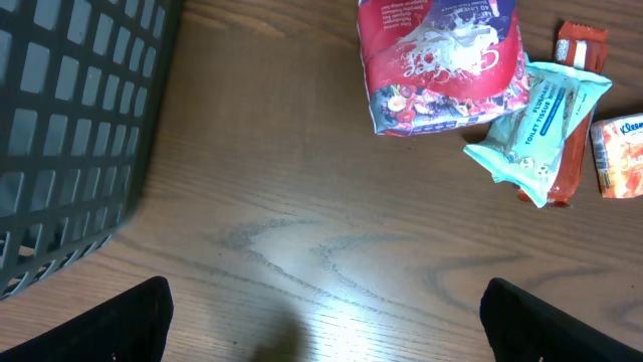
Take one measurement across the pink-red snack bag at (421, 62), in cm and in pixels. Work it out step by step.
Actual size ≈ 13.2 cm
Endpoints: (364, 70), (522, 50)
Size in the image = √((522 - 364)² + (70 - 50)²) = 159 px
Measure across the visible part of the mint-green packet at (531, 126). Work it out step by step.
Actual size ≈ 11.5 cm
Endpoints: (502, 180), (565, 66)
Size in the image = √((565 - 502)² + (180 - 66)²) = 130 px
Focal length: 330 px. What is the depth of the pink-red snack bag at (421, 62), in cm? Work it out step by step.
Distance from the camera = focal length · actual size / size in the image = 330 · 13.2 / 159 = 27.4 cm
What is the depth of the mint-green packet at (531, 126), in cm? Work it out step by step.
Distance from the camera = focal length · actual size / size in the image = 330 · 11.5 / 130 = 29.2 cm
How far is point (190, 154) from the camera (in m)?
0.346
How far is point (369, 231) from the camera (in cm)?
34.0
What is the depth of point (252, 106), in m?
0.340
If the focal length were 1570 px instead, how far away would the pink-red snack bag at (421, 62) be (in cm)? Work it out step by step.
Distance from the camera = focal length · actual size / size in the image = 1570 · 13.2 / 159 = 130.3 cm
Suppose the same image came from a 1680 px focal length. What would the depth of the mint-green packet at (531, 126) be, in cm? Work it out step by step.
Distance from the camera = focal length · actual size / size in the image = 1680 · 11.5 / 130 = 148.6 cm
